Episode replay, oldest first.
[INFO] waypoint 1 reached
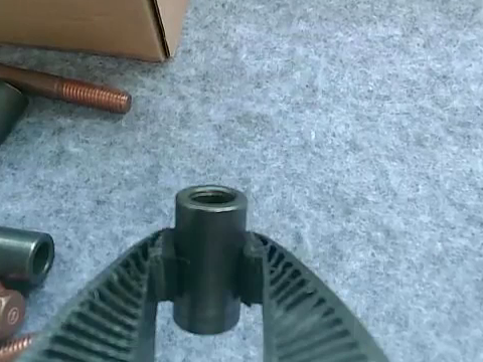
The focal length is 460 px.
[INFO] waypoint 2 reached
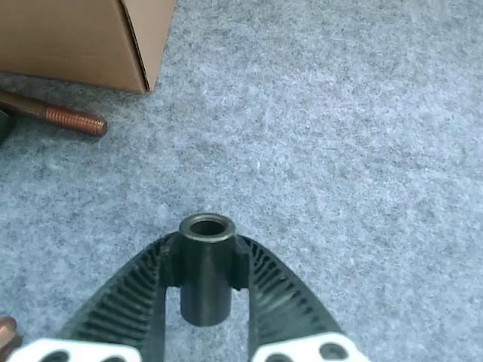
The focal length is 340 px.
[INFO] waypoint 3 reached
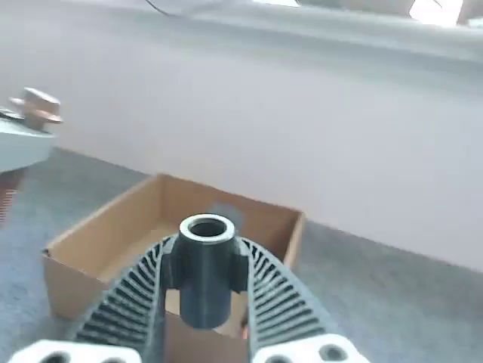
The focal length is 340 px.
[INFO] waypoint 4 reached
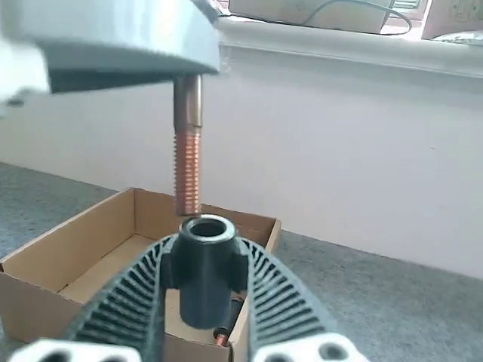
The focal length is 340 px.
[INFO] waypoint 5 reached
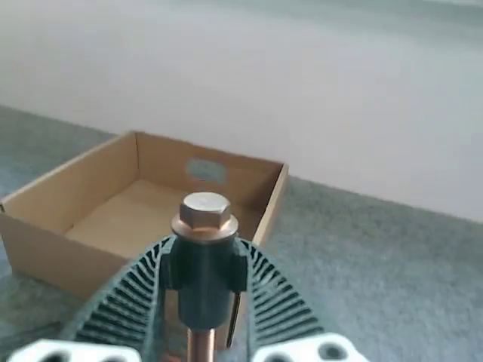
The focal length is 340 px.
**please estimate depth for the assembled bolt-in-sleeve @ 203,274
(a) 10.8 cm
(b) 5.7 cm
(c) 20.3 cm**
a

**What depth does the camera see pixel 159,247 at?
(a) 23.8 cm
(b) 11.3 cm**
b

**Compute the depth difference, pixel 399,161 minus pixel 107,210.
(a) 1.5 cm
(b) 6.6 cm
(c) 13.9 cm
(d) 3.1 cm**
b

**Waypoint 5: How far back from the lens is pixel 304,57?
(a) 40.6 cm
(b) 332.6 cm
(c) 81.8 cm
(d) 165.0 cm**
a

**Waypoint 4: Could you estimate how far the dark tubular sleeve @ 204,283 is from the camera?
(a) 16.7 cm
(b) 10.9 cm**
b

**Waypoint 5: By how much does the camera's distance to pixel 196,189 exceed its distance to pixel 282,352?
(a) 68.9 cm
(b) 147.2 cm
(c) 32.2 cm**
c

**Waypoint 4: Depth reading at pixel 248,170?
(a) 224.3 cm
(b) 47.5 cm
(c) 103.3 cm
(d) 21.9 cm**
b

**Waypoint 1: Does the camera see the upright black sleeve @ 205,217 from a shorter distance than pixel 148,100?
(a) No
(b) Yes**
b

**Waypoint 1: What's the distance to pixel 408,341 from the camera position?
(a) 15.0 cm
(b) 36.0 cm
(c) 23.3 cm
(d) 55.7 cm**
a

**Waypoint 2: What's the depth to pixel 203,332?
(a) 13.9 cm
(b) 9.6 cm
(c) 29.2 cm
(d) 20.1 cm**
a

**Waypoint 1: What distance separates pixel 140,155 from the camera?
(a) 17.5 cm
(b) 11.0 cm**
a

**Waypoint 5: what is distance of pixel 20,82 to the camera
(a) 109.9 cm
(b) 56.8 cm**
b

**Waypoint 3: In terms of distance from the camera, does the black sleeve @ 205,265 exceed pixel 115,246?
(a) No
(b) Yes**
a

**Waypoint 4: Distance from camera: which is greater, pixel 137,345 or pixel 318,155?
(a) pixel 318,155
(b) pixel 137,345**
a

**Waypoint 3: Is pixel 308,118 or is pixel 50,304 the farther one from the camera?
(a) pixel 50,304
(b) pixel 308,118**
b

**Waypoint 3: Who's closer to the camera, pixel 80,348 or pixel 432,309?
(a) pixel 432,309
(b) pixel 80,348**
b

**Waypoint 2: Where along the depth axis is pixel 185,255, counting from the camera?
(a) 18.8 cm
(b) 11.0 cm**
b

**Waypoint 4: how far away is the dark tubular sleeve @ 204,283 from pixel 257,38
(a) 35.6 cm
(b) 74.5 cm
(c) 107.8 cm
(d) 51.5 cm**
a

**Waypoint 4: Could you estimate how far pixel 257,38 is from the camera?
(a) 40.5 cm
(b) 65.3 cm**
a

